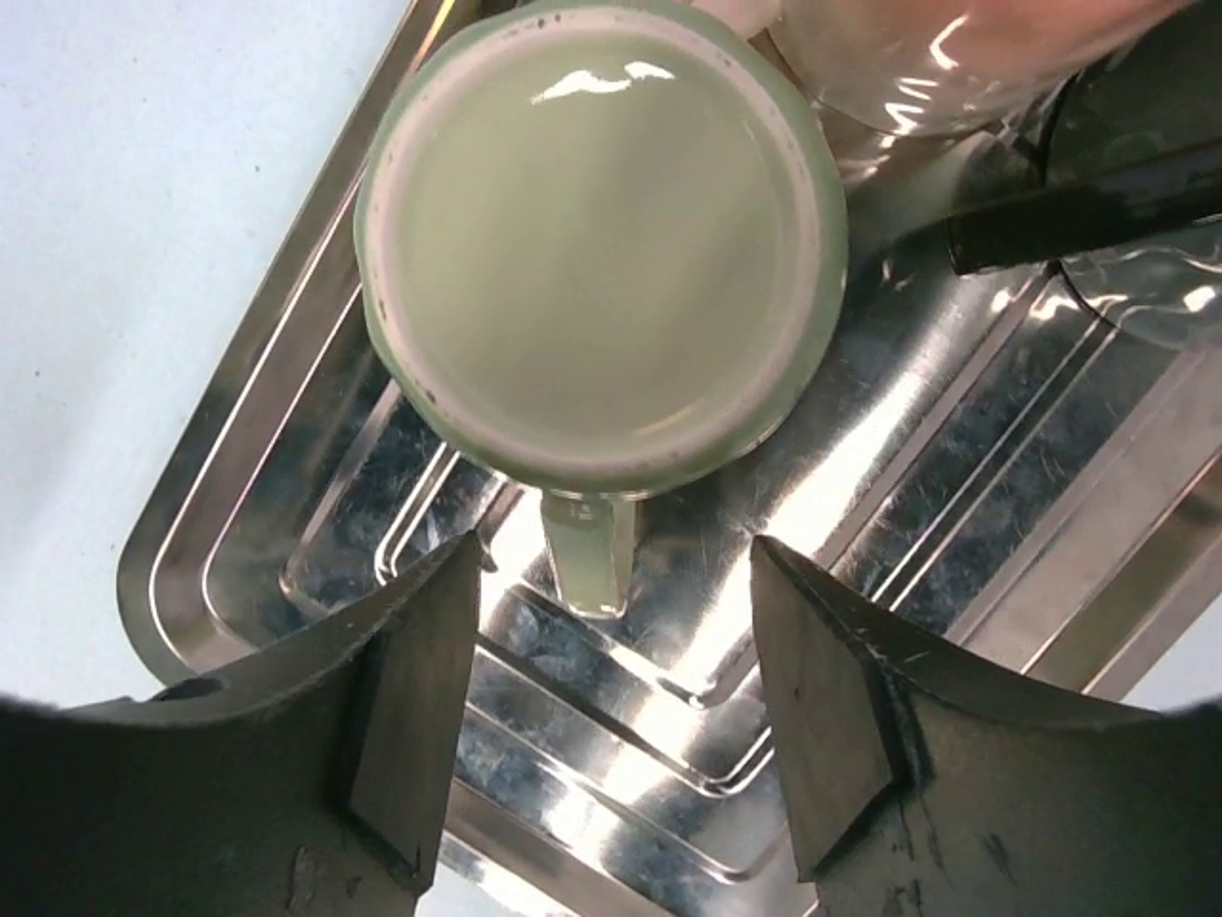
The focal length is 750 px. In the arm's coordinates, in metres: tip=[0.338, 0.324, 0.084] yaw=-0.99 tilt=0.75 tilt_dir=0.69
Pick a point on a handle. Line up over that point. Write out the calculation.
Handle: at (592, 530)
Going straight down, the gripper lands at: (613, 548)
Error right in the image ≈ -0.003 m
Error up in the image ≈ 0.006 m
Image right, in the arm's axes = (cos(yaw), sin(yaw)) = (cos(-0.99), sin(-0.99)) = (0.549, -0.836)
Image up, in the arm's axes = (-sin(yaw), cos(yaw)) = (0.836, 0.549)
Move = error right × image right + error up × image up = -0.003 × (0.549, -0.836) + 0.006 × (0.836, 0.549) = (0.003, 0.006) m
Goal = tip + move = (0.338, 0.324) + (0.003, 0.006) = (0.341, 0.330) m
Length of the move = √(0.003² + 0.006²) = 0.007 m
Lined up before moving (within 0.02 m)? 0.007 < 0.02, so yes
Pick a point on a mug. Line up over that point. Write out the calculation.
Mug: at (600, 205)
Going straight down, the gripper lands at: (613, 548)
Error right in the image ≈ 0.001 m
Error up in the image ≈ 0.062 m
Image right, in the arm's axes = (cos(yaw), sin(yaw)) = (cos(-0.99), sin(-0.99)) = (0.549, -0.836)
Image up, in the arm's axes = (-sin(yaw), cos(yaw)) = (0.836, 0.549)
Move = error right × image right + error up × image up = 0.001 × (0.549, -0.836) + 0.062 × (0.836, 0.549) = (0.052, 0.033) m
Goal = tip + move = (0.338, 0.324) + (0.052, 0.033) = (0.390, 0.357) m
Length of the move = √(0.052² + 0.033²) = 0.062 m
Lined up before moving (within 0.02 m)? 0.062 ≥ 0.02, so no
